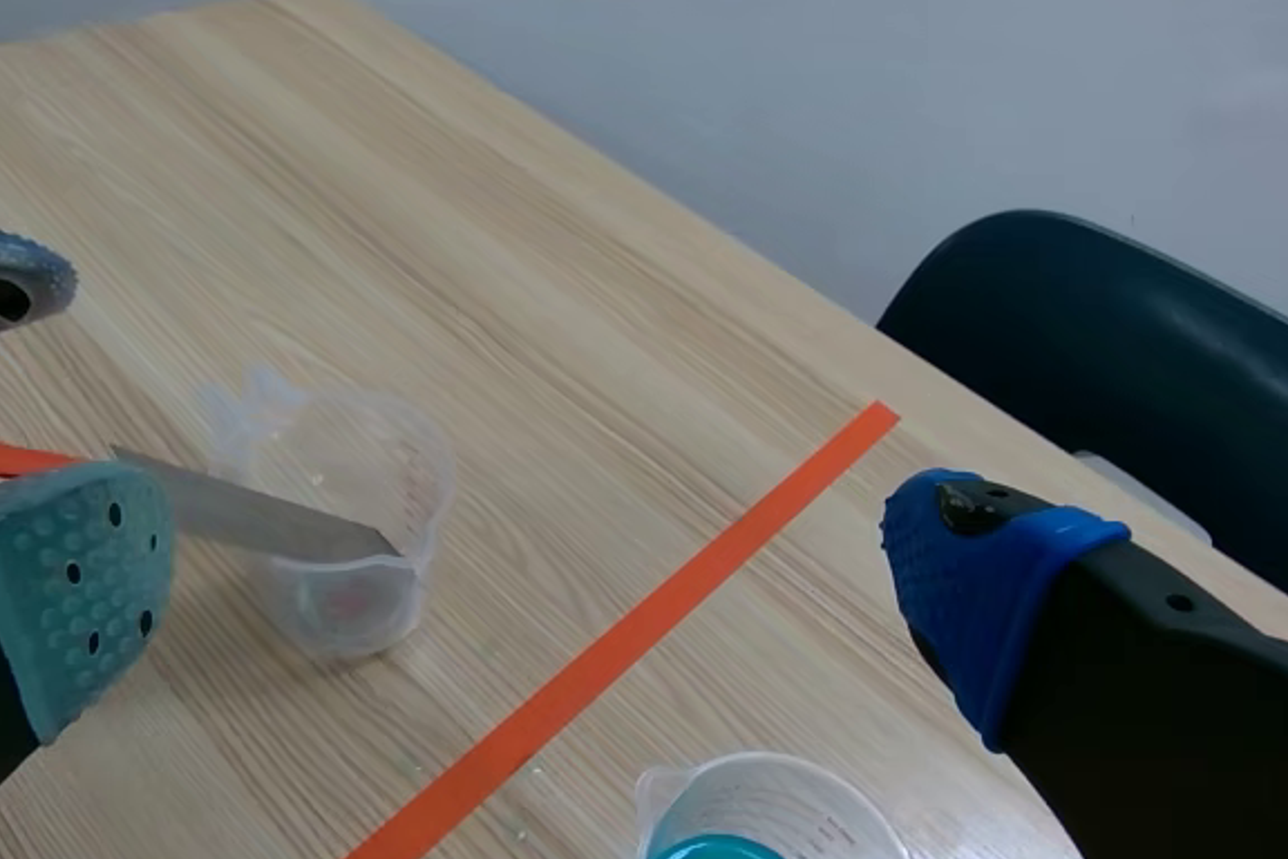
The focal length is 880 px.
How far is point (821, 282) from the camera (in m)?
1.16
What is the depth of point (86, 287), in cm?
51.5
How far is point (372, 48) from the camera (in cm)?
75.6
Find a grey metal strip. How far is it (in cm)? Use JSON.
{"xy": [253, 515], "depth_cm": 32.1}
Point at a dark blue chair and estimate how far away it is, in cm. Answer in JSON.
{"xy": [1137, 361], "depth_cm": 57.9}
